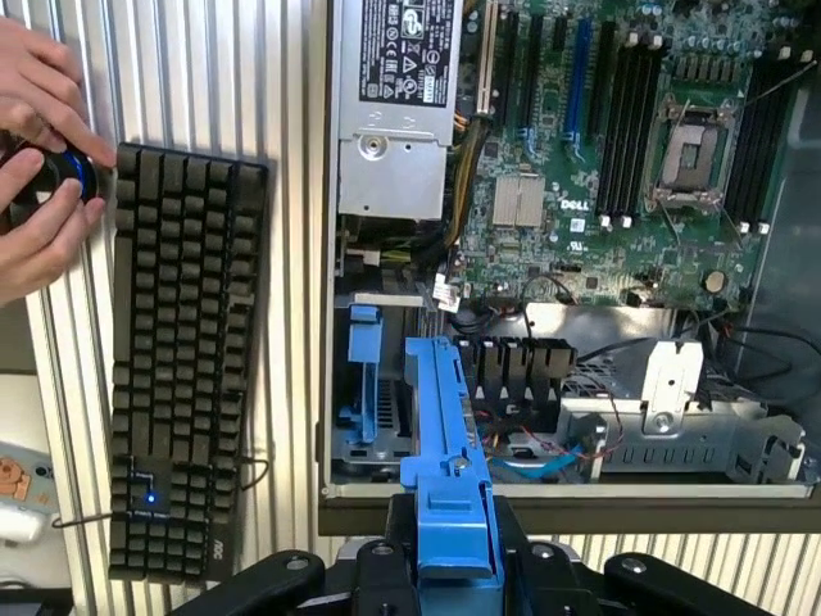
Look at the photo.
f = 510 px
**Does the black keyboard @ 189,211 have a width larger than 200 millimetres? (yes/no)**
No.

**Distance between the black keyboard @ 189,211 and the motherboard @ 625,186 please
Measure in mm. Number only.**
391

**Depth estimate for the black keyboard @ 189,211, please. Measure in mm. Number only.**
431

